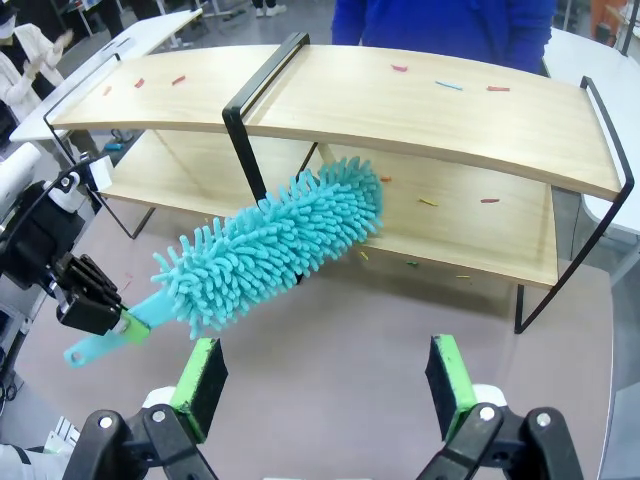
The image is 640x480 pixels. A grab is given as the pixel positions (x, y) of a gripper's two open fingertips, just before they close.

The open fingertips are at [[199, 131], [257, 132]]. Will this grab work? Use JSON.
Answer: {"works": false, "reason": "misses"}

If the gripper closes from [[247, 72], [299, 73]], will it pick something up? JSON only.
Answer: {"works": true}

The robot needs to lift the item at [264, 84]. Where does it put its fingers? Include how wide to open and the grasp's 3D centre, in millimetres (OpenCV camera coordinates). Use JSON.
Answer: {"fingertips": [[249, 71], [291, 80]], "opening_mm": 71, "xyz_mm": [-62, -210, 406]}

